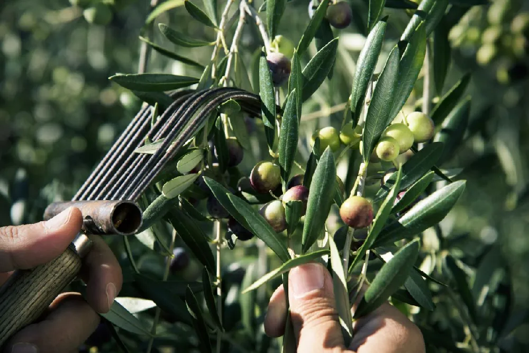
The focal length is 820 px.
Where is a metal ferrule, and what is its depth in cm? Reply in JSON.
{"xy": [103, 216], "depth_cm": 35.8}
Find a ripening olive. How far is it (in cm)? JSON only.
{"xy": [356, 212], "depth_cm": 35.2}
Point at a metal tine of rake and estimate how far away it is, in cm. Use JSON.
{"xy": [180, 142], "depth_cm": 38.2}
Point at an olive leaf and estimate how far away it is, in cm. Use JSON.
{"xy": [381, 103], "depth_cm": 36.9}
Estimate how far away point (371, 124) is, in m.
0.371
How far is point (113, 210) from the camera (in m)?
0.353
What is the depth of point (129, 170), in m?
0.393
